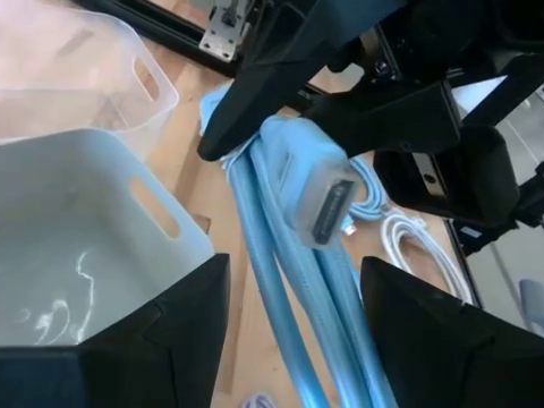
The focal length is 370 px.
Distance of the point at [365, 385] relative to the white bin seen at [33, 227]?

It comes to 271 mm.

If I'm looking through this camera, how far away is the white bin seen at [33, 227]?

I'd say 269 mm.

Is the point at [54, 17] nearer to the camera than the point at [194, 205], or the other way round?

That would be the point at [194, 205].

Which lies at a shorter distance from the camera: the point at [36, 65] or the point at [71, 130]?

That would be the point at [71, 130].

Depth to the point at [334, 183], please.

I'd say 92 mm.

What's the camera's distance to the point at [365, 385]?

Estimated at 92 mm.

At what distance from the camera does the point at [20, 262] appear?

Estimated at 250 mm.

